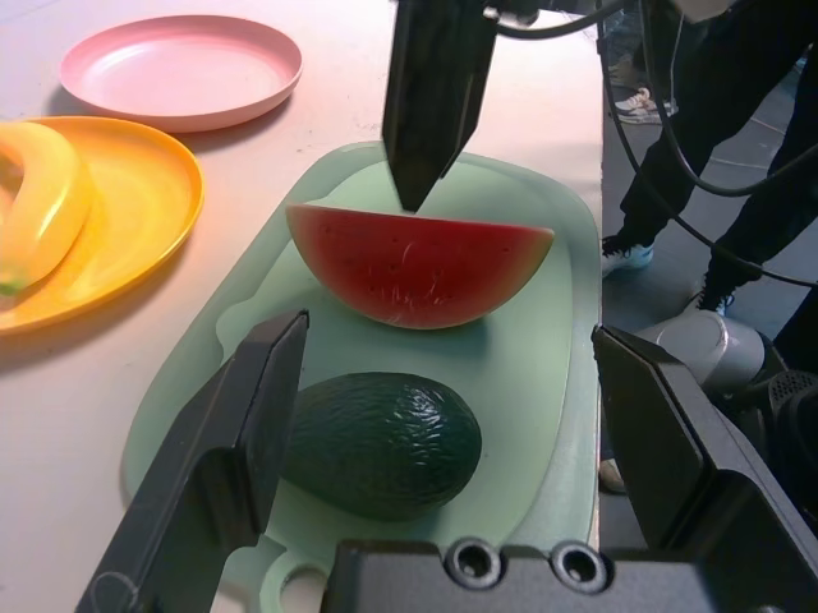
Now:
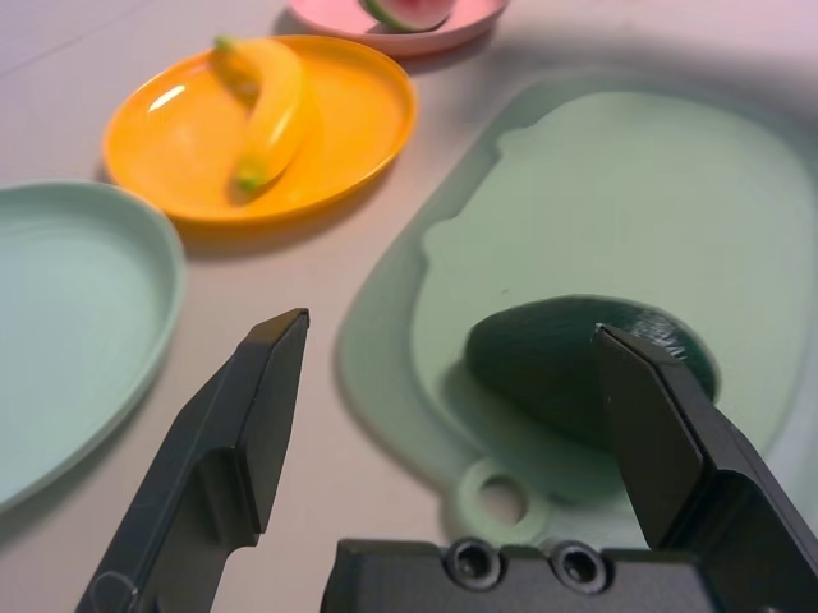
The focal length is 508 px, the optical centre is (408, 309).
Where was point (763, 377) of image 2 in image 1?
[535, 418]
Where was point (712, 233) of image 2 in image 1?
hidden
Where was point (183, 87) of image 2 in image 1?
out of view
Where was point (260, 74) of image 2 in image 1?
[22, 162]
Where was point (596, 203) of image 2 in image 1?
hidden
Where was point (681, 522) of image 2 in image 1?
on the gripper
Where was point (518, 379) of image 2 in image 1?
[298, 472]
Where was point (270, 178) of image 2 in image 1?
[38, 277]
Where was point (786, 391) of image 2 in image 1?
[553, 427]
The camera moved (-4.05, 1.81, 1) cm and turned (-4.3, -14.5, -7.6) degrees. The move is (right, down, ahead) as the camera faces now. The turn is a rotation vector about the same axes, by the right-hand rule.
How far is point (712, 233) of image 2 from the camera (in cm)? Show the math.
Same point in image 1: hidden, so can't triangulate
Estimated depth ≈ 28.1 cm
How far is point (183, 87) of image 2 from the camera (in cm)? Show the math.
Same point in image 1: out of view, so can't triangulate
Estimated depth ≈ 37.7 cm
